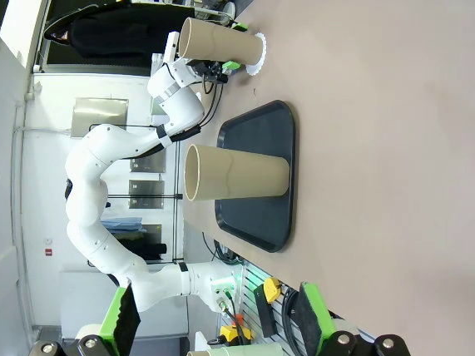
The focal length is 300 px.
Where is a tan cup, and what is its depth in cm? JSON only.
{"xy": [219, 174], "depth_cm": 42.7}
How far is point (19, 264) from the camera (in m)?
3.748
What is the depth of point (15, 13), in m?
3.141
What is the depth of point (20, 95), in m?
3.560
